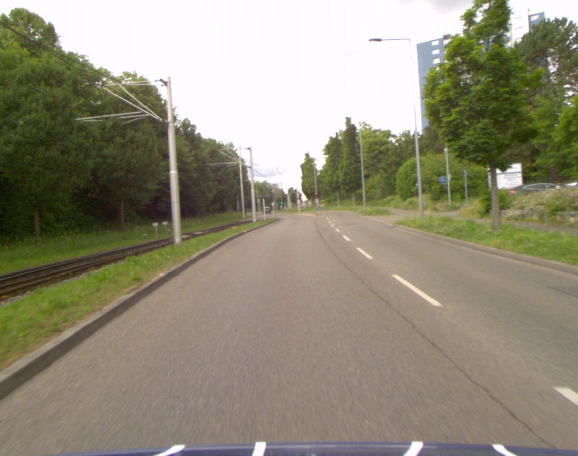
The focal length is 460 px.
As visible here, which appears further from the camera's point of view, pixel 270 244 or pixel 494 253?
pixel 270 244

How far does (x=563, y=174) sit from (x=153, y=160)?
39369 mm

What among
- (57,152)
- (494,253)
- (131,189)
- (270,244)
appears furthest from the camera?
(131,189)

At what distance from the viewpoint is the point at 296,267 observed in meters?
12.3

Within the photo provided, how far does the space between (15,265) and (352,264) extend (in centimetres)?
1380

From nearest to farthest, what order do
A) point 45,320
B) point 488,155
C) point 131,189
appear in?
point 45,320 < point 488,155 < point 131,189

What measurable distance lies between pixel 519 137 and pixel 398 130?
182 ft

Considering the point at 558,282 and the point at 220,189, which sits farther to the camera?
the point at 220,189

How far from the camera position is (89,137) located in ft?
77.2

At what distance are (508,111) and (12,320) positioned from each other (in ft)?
45.6

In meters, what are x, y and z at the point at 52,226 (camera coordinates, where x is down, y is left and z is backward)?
(-0.13, 16.51, -31.02)

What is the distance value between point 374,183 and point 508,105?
6265 centimetres

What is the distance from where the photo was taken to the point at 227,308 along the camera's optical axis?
298 inches

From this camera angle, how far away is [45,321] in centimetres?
615

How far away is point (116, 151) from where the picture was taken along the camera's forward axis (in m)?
32.2

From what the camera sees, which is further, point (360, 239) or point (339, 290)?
point (360, 239)

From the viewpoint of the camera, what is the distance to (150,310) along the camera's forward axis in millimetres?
7524

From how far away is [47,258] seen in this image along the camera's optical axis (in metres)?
20.2

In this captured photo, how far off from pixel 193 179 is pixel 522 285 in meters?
44.1

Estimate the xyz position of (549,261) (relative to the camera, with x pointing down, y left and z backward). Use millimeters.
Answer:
(751, -5865, -10984)

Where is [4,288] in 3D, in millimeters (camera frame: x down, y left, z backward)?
(1672, 7949, -12430)

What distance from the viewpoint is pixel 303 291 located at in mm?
9126

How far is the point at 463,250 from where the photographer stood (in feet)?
49.1
